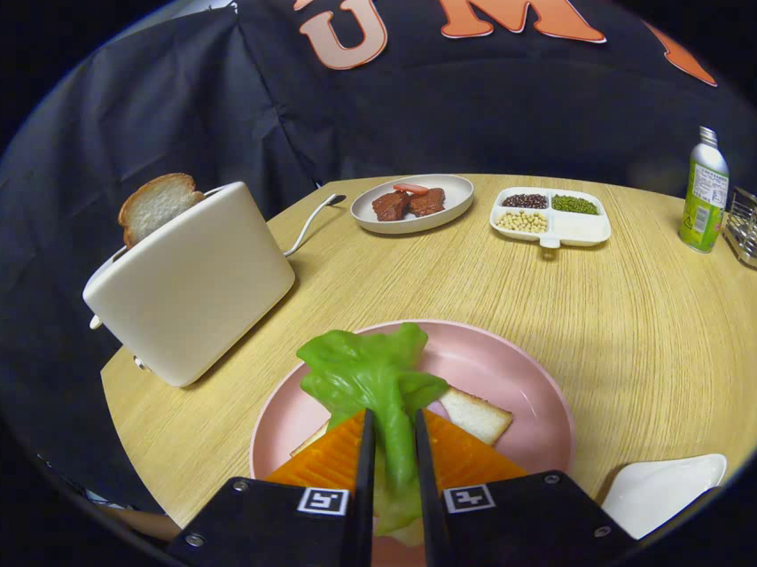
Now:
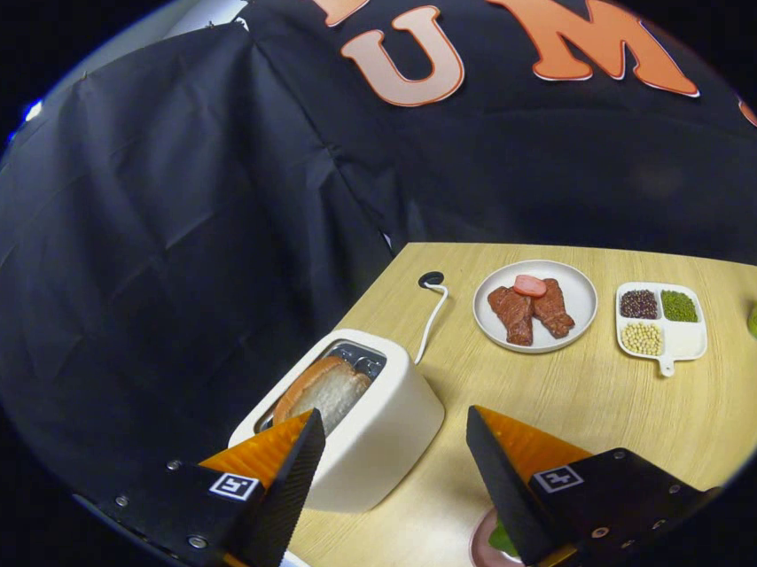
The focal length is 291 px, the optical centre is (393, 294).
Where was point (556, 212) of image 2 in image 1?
[465, 150]
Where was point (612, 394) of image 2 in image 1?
[478, 266]
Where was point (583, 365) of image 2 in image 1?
[450, 244]
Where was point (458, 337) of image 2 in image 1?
[336, 232]
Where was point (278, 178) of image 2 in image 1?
[228, 130]
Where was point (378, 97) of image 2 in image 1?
[321, 63]
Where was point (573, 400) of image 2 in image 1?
[430, 270]
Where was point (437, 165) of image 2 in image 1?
[364, 116]
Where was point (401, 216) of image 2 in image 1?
[335, 169]
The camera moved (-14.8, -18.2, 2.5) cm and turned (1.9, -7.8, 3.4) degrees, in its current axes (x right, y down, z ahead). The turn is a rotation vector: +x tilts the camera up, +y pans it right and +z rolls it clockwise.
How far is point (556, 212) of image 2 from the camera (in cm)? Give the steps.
Same point in image 1: (465, 150)
Lens distortion: too large to triangulate
Estimated depth ≈ 60.0 cm
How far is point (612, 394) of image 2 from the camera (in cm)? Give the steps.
Same point in image 1: (478, 266)
Lens distortion: too large to triangulate
Estimated depth ≈ 27.7 cm
